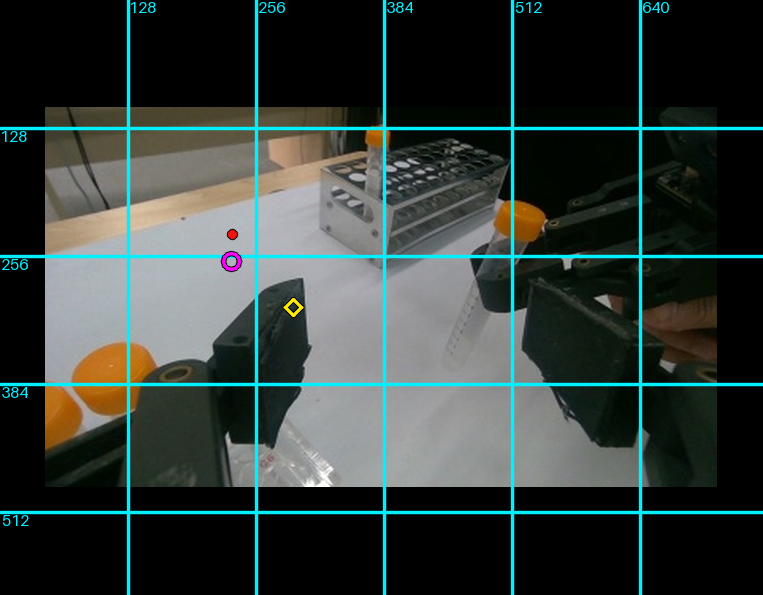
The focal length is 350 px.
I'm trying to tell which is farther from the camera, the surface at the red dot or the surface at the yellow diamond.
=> surface at the red dot
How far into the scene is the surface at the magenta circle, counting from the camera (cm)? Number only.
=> 34.5
